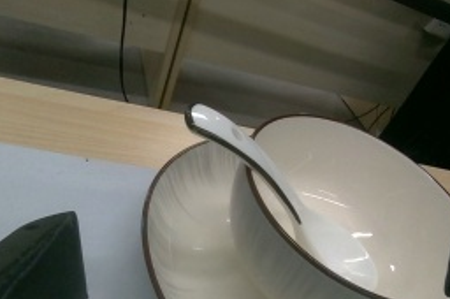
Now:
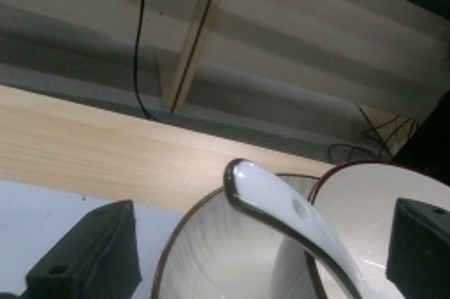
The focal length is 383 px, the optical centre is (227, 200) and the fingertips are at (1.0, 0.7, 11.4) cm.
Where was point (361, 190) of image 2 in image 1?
[295, 136]
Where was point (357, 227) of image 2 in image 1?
[296, 165]
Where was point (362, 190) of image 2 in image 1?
[296, 136]
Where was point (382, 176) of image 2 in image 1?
[311, 125]
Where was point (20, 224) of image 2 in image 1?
[40, 177]
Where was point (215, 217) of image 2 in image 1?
[190, 164]
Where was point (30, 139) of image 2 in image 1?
[39, 121]
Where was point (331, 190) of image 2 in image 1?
[270, 133]
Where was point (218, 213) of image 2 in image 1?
[193, 162]
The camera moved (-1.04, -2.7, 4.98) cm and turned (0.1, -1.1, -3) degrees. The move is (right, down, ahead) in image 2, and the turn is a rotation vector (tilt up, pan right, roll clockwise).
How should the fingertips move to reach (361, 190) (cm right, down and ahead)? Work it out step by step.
In image 1: (295, 136)
Lens distortion: small
With the camera's turn undone = (295, 136) rotated by (-0.1, 1.1, 3) degrees = (306, 140)
Shift in x = 306 − 361 = -55 px
Pixels from centre = 306 − 227 = 79 px
Depth = (focal length × move right − pixels from centre × move ahead) ÷ shift = (383 × (-1.04) − 79 × 4.98) ÷ (-55) = (-398.32 − 393.42) ÷ (-55) = -791.74 ÷ (-55) = 14.4 cm
Right of the camera = (x − centre x) × depth ÷ focal length = (361 − 227) × 14.4 ÷ 383 = 5.0 cm
Down from the camera = (y − centre y) × depth ÷ focal length = (190 − 200) × 14.4 ÷ 383 = -0.4 cm
From the fingertips = (right, down, depth) − fingertips = (5.0, -0.4, 14.4) − (1.0, 0.7, 11.4) = (4.0, -1.1, 3.0) cm
Is that point where the fingertips would close? no
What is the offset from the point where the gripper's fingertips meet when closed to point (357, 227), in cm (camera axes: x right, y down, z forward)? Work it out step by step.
In image 1: (296, 165)
Lens distortion: small
With the camera's turn undone = (296, 165) rotated by (-0.1, 1.1, 3) degrees = (305, 169)
Shift in y = 169 − 227 = -58 px
Pixels from centre = 169 − 200 = -31 px
Depth = (focal length × move down − pixels from centre × move ahead) ÷ shift = (383 × (-2.7) − (-31) × 4.98) ÷ (-58) = (-1034.1 − (-154.38)) ÷ (-58) = -879.72 ÷ (-58) = 15.2 cm
Right of the camera = (x − centre x) × depth ÷ focal length = (357 − 227) × 15.2 ÷ 383 = 5.2 cm
Down from the camera = (y − centre y) × depth ÷ focal length = (227 − 200) × 15.2 ÷ 383 = 1.1 cm
From the fingertips = (right, down, depth) − fingertips = (5.2, 1.1, 15.2) − (1.0, 0.7, 11.4) = (4.2, 0.4, 3.8) cm
Is that point where the fingertips would close? no
